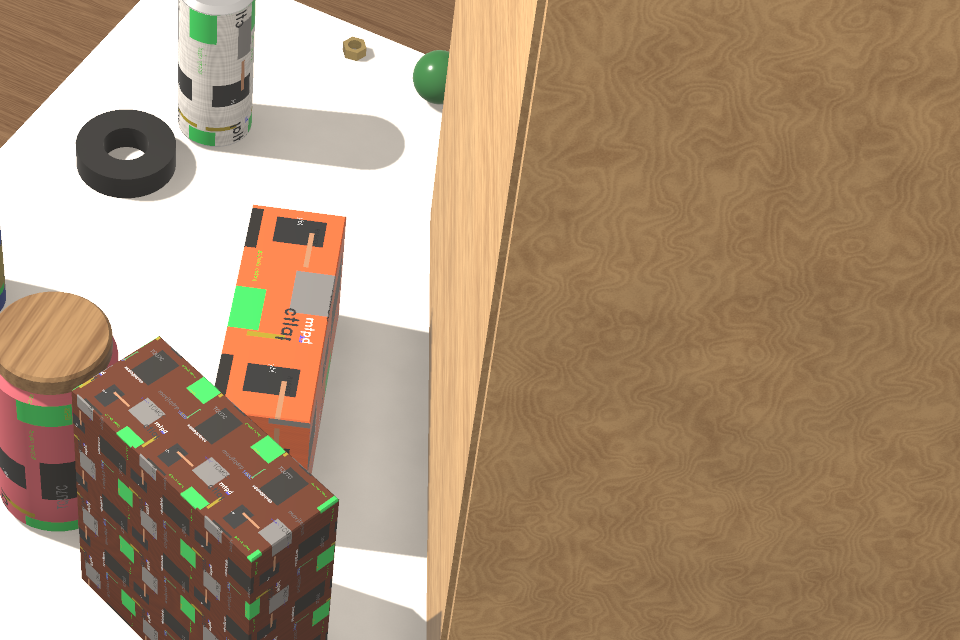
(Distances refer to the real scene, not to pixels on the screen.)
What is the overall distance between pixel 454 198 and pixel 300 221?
14.9 centimetres

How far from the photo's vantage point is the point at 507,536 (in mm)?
1212

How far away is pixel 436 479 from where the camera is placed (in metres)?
1.415

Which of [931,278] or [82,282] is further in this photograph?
[82,282]

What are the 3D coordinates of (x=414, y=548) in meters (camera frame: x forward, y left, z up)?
(1.467, 0.041, -0.143)

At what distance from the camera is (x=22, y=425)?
1367mm

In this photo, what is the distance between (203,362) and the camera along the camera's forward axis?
5.083 ft

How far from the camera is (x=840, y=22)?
3.107ft

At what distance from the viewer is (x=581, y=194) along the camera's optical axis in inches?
40.20

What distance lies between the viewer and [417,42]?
2.715m

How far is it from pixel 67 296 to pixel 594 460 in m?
0.379

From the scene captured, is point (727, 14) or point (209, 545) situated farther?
point (209, 545)

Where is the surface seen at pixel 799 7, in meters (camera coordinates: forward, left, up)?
(0.941, -0.129, 0.126)

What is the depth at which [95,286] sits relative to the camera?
1584 millimetres

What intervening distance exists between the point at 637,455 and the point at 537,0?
0.297 meters

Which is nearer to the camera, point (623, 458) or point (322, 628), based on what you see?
point (623, 458)

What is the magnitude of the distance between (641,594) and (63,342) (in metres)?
0.370

